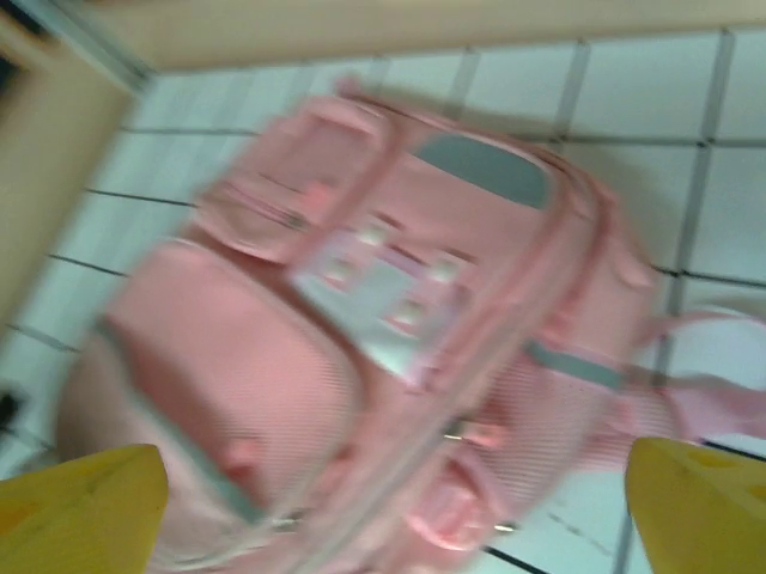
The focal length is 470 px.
which way to nudge the arm for the bag at (x=359, y=359), left or right
Reply in plain English.
The bag at (x=359, y=359) lies to the gripper's left.
how far away is the bag at (x=359, y=359) from the camera in this shot
Measure in cm. A rough figure will do. Reply in plain English.
From the look of it, the bag at (x=359, y=359) is 28 cm from the camera.
